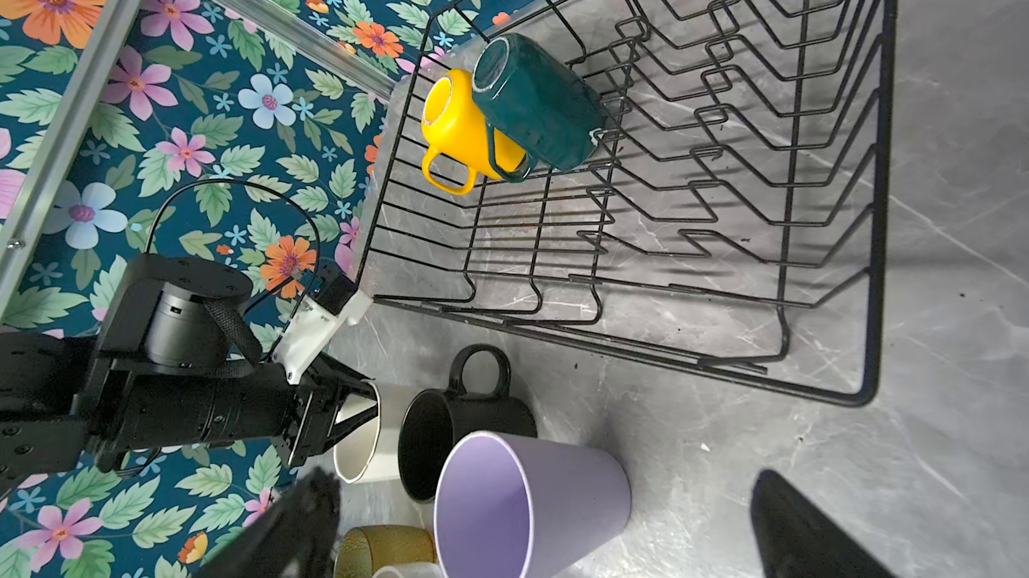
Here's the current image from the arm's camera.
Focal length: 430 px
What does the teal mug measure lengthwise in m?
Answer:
In real life, the teal mug is about 0.124m long.
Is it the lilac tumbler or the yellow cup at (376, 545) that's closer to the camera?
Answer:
Between the yellow cup at (376, 545) and the lilac tumbler, the nearer to the camera turns out to be the lilac tumbler.
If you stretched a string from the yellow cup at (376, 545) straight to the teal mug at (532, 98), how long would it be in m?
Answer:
In the real scene, the yellow cup at (376, 545) and the teal mug at (532, 98) are separated by 0.405m, point to point.
